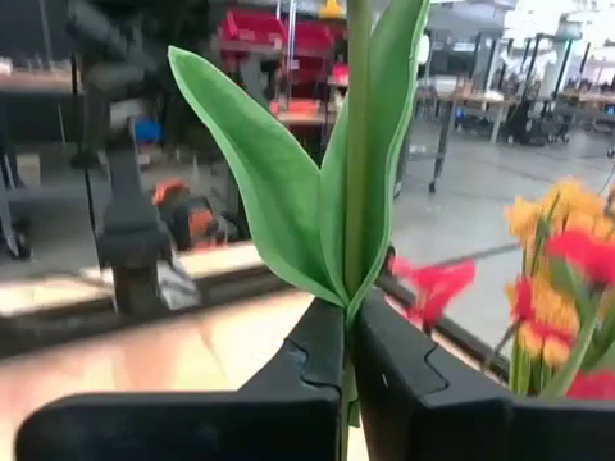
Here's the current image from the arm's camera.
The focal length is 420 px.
**Distance from camera to point x=188, y=336 minus distance to the green stem seen at x=356, y=153: what is it? Answer in m.**
0.46

**Which sits in front relative to the camera, point x=256, y=163 or point x=227, y=229?**
point x=256, y=163

**I'd like the distance from the camera to point x=613, y=87. Answer in m.**
4.65

**Quick one: point x=577, y=104 or point x=470, y=300, which is farther out from the camera?**
point x=577, y=104

**What distance separates the green stem seen at x=356, y=153 from point x=227, y=229? Answer in m.**
1.97

**At what distance from the camera does point x=592, y=154 appear? Answer in m.**
4.95

